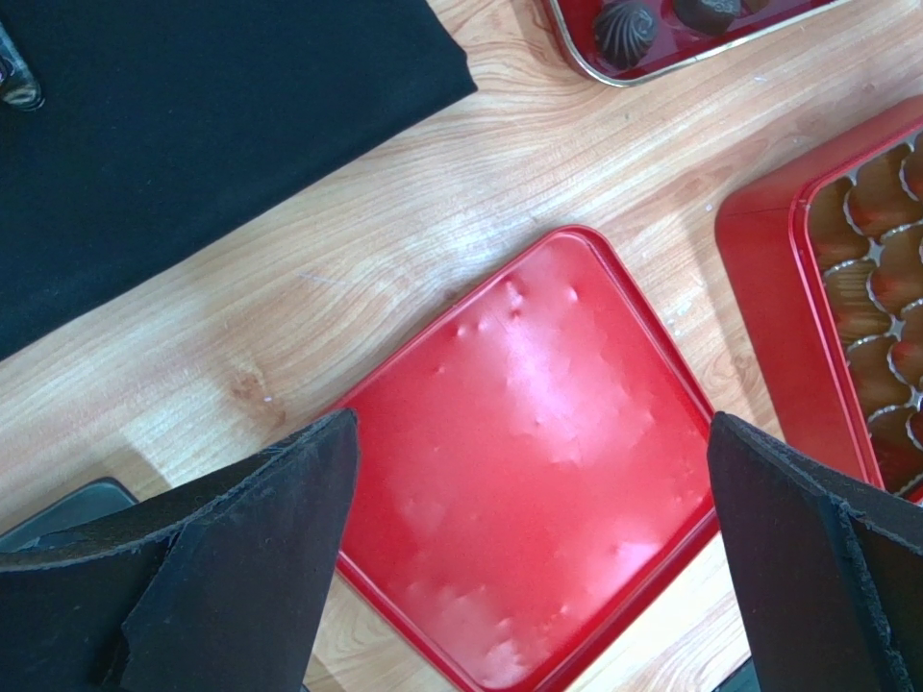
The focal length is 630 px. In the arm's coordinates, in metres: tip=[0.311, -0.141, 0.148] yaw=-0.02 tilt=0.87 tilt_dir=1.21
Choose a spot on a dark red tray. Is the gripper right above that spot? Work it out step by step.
Dark red tray: pixel (533, 520)
Going straight down, the gripper lands at: (420, 373)
Error right in the image ≈ 0.056 m
Error up in the image ≈ -0.075 m
Image right, in the arm's axes = (cos(yaw), sin(yaw)) = (cos(-0.02), sin(-0.02)) = (1.000, -0.020)
Image up, in the arm's axes = (-sin(yaw), cos(yaw)) = (0.020, 1.000)
Move = error right · image right + error up · image up = 0.056 · (1.000, -0.020) + (-0.075) · (0.020, 1.000) = (0.054, -0.076) m
New position = tip + move = (0.311, -0.141) + (0.054, -0.076) = (0.365, -0.217) m
Distance to move = √(0.054² + (-0.076)²) = 0.093 m
Lined up (within 0.02 m)? 0.093 ≥ 0.02, so no
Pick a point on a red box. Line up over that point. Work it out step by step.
Red box: pixel (896, 251)
Going straight down, the gripper lands at: (420, 373)
Error right in the image ≈ 0.248 m
Error up in the image ≈ 0.061 m
Image right, in the arm's axes = (cos(yaw), sin(yaw)) = (cos(-0.02), sin(-0.02)) = (1.000, -0.020)
Image up, in the arm's axes = (-sin(yaw), cos(yaw)) = (0.020, 1.000)
Move = error right · image right + error up · image up = 0.248 · (1.000, -0.020) + 0.061 · (0.020, 1.000) = (0.249, 0.056) m
New position = tip + move = (0.311, -0.141) + (0.249, 0.056) = (0.560, -0.085) m
Distance to move = √(0.249² + 0.056²) = 0.255 m
Lined up before the move (within 0.02 m)? 0.255 ≥ 0.02, so no
